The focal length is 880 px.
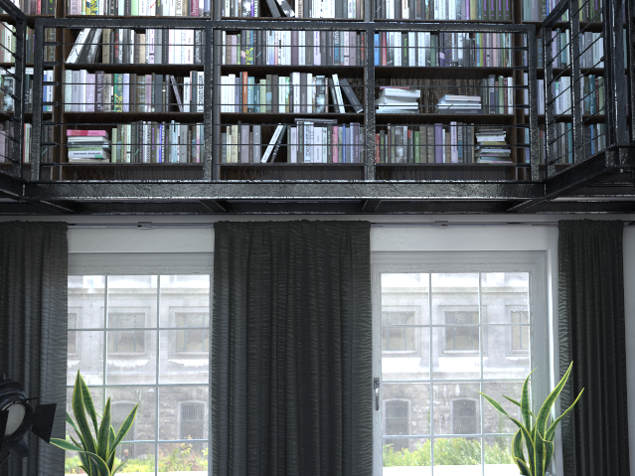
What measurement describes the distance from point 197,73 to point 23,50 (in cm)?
106

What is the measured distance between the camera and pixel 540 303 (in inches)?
217

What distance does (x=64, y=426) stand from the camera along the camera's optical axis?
5310 mm

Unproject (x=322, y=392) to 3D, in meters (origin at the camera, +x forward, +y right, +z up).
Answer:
(5.27, 0.03, -0.91)

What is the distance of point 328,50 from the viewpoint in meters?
5.22

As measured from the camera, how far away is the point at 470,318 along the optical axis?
553 centimetres

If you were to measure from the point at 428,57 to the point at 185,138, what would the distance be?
4.98 ft

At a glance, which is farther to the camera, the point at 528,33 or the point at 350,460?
the point at 350,460

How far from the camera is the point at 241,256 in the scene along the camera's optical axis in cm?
532

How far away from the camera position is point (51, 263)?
5.30 metres

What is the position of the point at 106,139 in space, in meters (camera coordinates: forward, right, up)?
(5.25, -1.23, 0.58)

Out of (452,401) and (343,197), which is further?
(452,401)

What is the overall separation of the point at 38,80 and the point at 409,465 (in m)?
3.11

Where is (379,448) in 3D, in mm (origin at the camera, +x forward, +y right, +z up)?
(5451, 382, -1299)

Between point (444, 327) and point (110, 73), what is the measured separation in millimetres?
2574

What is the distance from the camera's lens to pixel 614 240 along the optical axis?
17.4 feet

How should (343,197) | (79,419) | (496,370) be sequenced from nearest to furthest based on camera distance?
(343,197) < (79,419) < (496,370)

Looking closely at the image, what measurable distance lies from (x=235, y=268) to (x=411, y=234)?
110 centimetres

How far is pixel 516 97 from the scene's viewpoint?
5344 mm

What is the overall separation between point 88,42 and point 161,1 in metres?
0.48

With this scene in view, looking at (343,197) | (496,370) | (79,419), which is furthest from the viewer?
(496,370)

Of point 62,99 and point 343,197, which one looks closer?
point 343,197

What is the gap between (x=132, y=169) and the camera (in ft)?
17.7
